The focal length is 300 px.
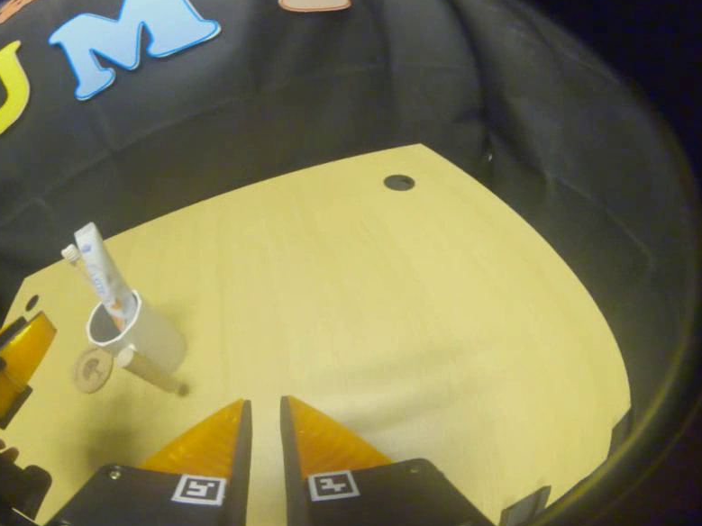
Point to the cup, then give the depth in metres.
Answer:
(144, 333), 0.223 metres

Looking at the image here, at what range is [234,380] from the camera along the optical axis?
0.26 m

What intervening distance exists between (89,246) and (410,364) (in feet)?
1.10

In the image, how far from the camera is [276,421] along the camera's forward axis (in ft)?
0.74

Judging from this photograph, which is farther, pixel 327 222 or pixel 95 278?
pixel 327 222

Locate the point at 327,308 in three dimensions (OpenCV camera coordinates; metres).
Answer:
(-0.025, 0.058, 0.321)

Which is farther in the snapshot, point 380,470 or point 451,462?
point 451,462

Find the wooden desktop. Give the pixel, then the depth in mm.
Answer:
[405, 307], 314 mm

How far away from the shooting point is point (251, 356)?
10.99 inches

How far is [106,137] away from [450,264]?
0.71 m

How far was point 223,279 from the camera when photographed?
0.37m

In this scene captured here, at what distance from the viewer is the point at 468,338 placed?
0.28 metres

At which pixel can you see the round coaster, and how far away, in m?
[92,369], 0.253 m

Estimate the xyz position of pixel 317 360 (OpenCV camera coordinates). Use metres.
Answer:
(-0.029, 0.110, 0.274)

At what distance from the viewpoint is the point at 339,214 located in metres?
0.45

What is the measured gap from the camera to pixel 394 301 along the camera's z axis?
321 mm

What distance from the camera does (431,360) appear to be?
265 millimetres

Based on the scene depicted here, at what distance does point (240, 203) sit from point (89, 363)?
420 millimetres

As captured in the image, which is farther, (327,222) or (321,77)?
(321,77)

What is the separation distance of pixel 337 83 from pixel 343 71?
0.123 ft
